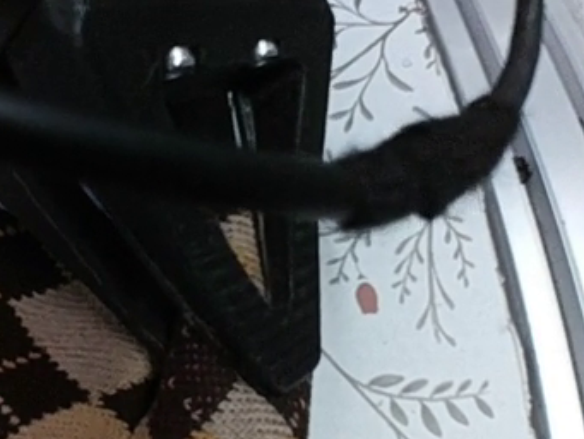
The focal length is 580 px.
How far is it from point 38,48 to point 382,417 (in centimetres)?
10.5

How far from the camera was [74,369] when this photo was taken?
118 mm

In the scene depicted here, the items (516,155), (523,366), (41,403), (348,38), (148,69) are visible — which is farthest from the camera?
(348,38)

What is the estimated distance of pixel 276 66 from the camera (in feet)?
0.361

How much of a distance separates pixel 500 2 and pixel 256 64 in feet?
0.459

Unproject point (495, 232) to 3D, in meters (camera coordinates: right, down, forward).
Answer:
(0.056, 0.004, 0.154)

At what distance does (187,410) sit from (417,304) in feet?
0.222

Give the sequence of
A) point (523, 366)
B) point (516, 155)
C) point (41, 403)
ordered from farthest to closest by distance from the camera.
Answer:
point (516, 155), point (523, 366), point (41, 403)

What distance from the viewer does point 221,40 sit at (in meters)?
0.097

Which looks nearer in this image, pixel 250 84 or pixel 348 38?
pixel 250 84

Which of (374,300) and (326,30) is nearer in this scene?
(326,30)

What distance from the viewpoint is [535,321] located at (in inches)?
5.56

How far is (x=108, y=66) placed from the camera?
0.080 metres

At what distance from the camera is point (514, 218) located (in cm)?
15.6

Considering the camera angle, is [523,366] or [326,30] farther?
[523,366]

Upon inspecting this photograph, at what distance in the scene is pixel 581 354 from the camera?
137mm

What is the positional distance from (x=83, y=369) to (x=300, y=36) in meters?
0.083

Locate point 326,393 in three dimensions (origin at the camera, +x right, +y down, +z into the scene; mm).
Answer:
(8, 40, 132)

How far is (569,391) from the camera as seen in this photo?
132 millimetres

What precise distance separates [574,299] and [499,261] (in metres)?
0.024

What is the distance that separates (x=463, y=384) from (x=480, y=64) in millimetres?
107

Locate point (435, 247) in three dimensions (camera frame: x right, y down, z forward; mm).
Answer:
(38, 8, 151)

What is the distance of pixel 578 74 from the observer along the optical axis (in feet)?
0.605
